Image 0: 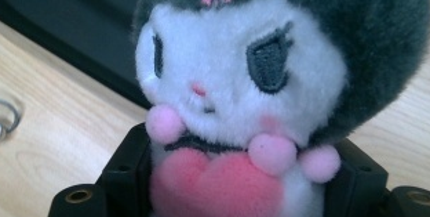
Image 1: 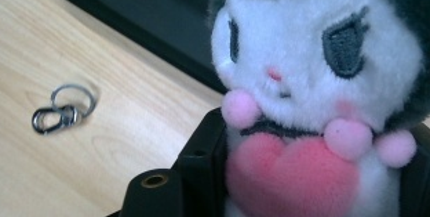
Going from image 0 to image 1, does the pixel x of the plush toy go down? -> no
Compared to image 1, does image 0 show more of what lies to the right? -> yes
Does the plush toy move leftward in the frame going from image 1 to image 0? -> yes
